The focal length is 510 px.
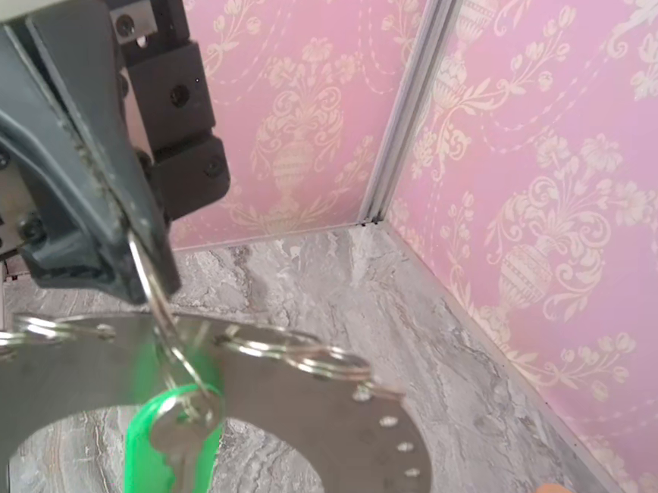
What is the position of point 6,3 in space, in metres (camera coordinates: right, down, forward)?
(-0.093, -0.067, 0.132)

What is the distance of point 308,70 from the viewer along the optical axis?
0.86m

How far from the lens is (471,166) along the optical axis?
91.5 cm

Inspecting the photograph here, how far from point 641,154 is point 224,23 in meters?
0.55

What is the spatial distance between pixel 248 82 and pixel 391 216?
0.42 m

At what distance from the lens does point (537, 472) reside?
2.394 ft

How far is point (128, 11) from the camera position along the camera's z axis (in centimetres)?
14.8

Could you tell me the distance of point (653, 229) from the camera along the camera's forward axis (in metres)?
0.70

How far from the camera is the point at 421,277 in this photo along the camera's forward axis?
973 millimetres

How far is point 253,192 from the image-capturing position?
37.37 inches

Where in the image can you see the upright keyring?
(339,433)

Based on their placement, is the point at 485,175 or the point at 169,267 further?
the point at 485,175

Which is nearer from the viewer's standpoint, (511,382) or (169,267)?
(169,267)

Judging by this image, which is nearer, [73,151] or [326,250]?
[73,151]

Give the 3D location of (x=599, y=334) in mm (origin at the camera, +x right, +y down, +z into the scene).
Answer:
(334, 108, 767)

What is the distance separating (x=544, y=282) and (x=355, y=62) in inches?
16.95

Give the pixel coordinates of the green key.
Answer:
[157,466]

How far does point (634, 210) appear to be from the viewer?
0.71 m

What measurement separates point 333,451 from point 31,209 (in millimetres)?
98
